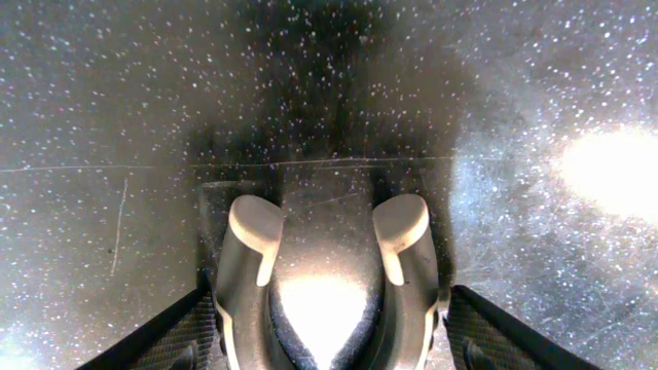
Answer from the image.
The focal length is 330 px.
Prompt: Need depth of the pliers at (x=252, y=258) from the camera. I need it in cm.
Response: 8 centimeters

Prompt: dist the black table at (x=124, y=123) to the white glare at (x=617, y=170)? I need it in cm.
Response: 12 centimeters

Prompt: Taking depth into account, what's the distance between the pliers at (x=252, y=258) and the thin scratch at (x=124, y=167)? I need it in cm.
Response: 4 centimeters

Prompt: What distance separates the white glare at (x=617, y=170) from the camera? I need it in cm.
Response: 9 centimeters

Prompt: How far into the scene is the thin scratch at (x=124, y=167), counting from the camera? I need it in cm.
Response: 8 centimeters

